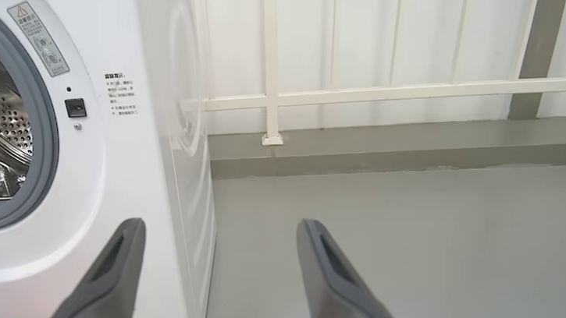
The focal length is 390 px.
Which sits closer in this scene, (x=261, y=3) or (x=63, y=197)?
(x=63, y=197)

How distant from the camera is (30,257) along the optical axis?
0.481 meters

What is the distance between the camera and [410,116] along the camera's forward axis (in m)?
1.432

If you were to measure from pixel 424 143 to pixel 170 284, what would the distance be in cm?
100.1

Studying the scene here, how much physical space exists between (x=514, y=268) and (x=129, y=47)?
2.746 ft

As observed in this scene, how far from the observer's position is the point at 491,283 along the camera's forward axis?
2.630 feet

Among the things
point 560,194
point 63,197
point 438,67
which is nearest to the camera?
point 63,197

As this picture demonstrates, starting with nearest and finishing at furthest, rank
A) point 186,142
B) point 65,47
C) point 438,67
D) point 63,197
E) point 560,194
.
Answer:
point 65,47 → point 63,197 → point 186,142 → point 560,194 → point 438,67

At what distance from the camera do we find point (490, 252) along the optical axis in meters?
0.888

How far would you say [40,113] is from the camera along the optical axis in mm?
404

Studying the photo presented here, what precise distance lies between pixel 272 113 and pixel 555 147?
82.9cm

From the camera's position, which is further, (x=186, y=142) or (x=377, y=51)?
(x=377, y=51)

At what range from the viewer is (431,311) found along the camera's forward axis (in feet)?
2.406

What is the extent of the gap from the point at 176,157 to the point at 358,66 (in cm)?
93.9

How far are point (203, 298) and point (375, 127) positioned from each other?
94.8 cm

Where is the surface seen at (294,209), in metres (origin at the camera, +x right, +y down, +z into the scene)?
(0.026, 0.134, 1.039)

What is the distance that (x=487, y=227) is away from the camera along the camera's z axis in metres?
0.976

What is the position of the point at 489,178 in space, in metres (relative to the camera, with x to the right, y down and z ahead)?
(0.573, 0.055, 1.200)

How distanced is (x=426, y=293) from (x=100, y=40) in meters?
0.716

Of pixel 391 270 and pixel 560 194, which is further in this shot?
pixel 560 194

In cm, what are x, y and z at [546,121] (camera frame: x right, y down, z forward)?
(84.8, -12.3, 141.1)

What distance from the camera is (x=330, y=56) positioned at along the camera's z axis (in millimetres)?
1274

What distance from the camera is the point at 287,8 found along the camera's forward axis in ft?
3.945
